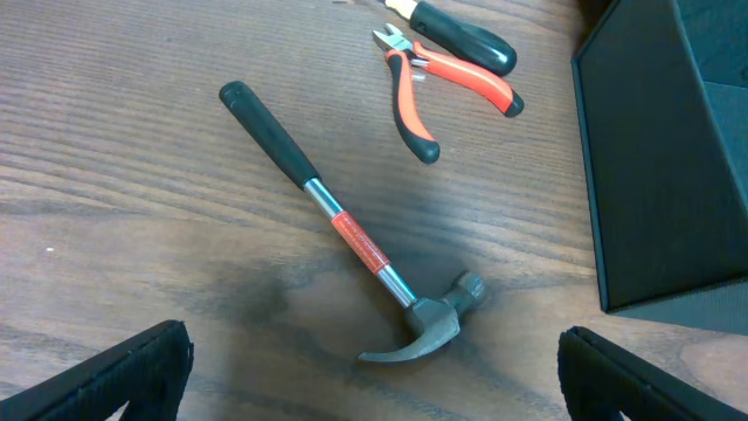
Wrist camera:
I can touch the screwdriver with my fingertips by moving 2.5 inches to the right, 2.4 inches up and 7.6 inches forward.
The end effector points straight at the pliers after shifting 0.8 inches to the right and 2.2 inches up.
Lining my fingers up with the hammer takes a sideways move of 1.0 inches to the right.
The fingertips would draw level with the hammer after a forward move of 2.3 inches.
